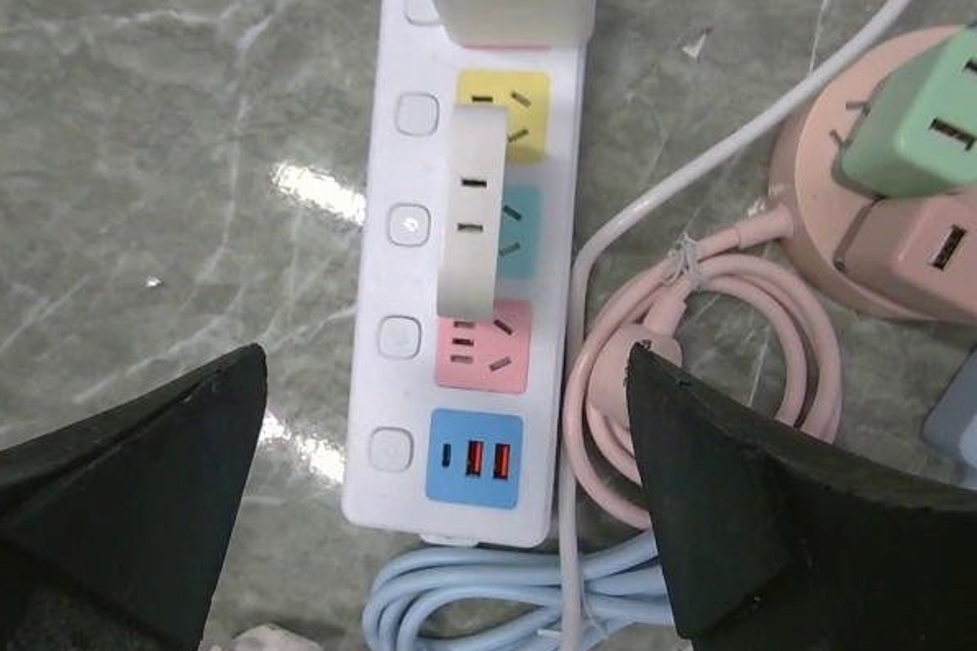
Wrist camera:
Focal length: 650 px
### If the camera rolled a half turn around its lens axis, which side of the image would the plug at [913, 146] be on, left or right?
left

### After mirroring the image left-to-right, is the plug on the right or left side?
left

